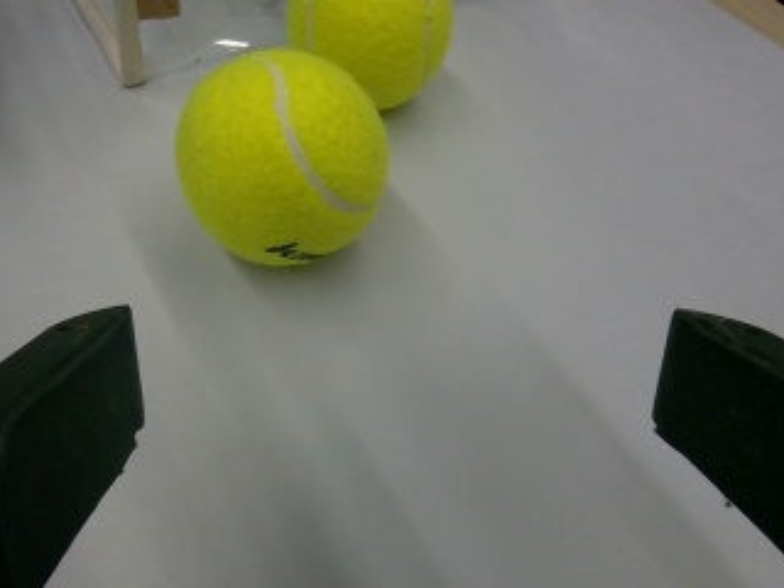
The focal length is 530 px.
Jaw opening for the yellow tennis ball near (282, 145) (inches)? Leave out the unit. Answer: 2.4
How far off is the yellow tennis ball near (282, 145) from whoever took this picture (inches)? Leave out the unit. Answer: 5.5
